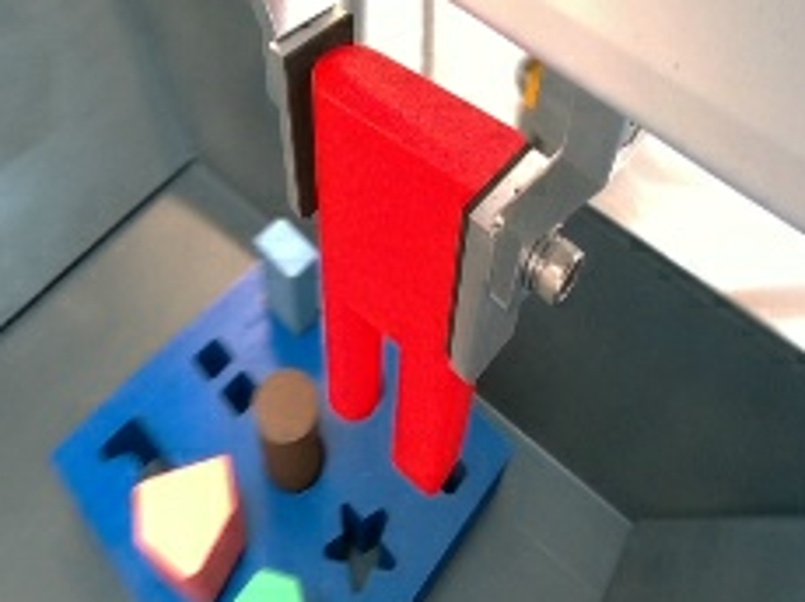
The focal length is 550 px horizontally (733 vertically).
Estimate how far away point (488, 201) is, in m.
0.113
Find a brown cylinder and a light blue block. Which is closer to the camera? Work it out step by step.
Brown cylinder: pixel (285, 407), depth ≈ 33.4 cm
Light blue block: pixel (292, 264), depth ≈ 38.3 cm
Comparison: 33.4 < 38.3
Answer: brown cylinder
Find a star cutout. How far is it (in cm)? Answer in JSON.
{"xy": [362, 547], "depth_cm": 38.5}
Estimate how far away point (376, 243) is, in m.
0.142
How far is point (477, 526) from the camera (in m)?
0.410
